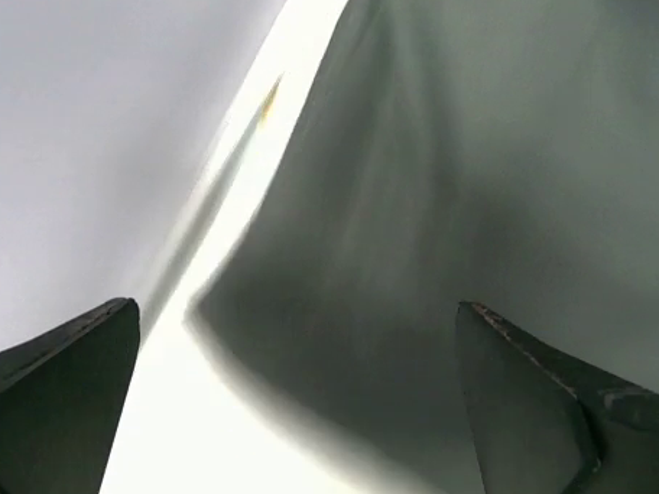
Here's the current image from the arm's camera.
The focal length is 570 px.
Relative to the camera, the spot at (x=74, y=200) sits at a depth of 25 cm.
The distance separating the spot at (x=520, y=44) and the grey side wall at (x=20, y=114) is roughly 20 cm.
The Euclidean distance from the spot at (x=247, y=208) to the spot at (x=479, y=135) measures 11 cm.
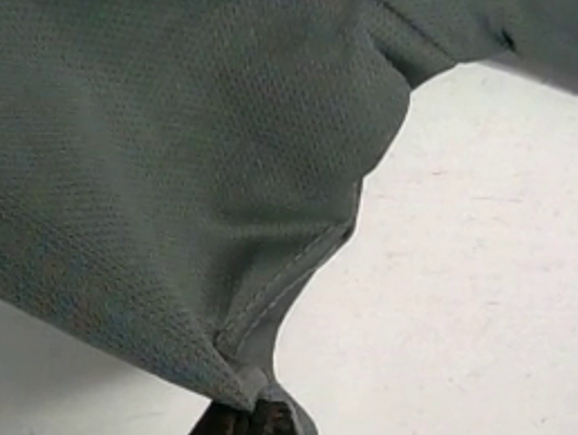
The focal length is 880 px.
Relative to the camera, the cloth at (x=34, y=113) sits at a depth of 17 cm.
The distance separating the cloth at (x=34, y=113) and the spot at (x=70, y=218) is roughly 2 cm.
The Euclidean distance from the spot at (x=238, y=151) to the spot at (x=14, y=10) measures 5 cm.
